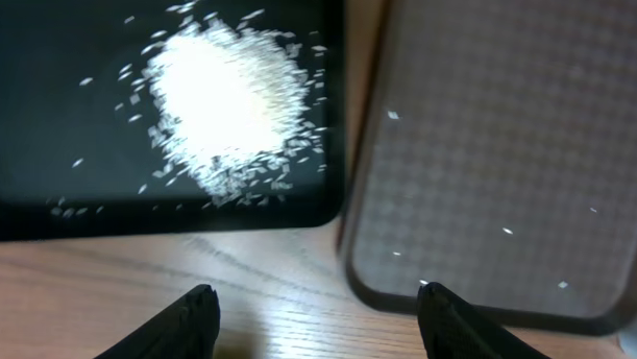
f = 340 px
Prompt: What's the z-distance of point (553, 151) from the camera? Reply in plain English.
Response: Approximately 29.7 centimetres.

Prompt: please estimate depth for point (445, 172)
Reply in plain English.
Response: Somewhere near 28.6 centimetres.

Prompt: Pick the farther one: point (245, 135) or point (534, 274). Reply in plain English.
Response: Point (534, 274), I'd say.

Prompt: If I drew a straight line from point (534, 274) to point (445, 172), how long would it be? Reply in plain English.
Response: Estimated: 13.4 centimetres.

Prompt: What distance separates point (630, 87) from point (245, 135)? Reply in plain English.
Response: It's about 33.5 centimetres.

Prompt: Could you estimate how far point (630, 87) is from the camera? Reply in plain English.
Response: Somewhere near 29.8 centimetres.

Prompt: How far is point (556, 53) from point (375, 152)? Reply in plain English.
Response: It's about 17.6 centimetres.

